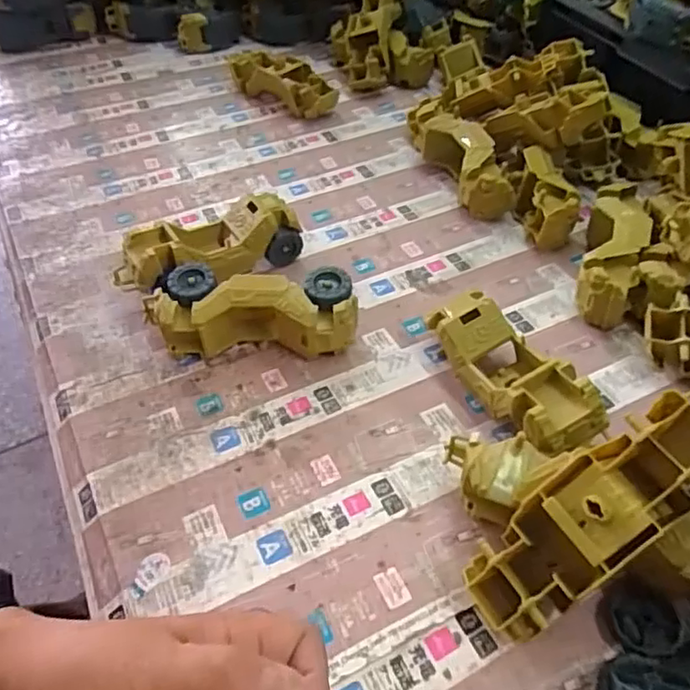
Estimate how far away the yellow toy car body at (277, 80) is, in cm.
83.7
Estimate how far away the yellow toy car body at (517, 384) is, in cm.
46.3
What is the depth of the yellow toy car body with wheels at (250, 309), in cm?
51.7
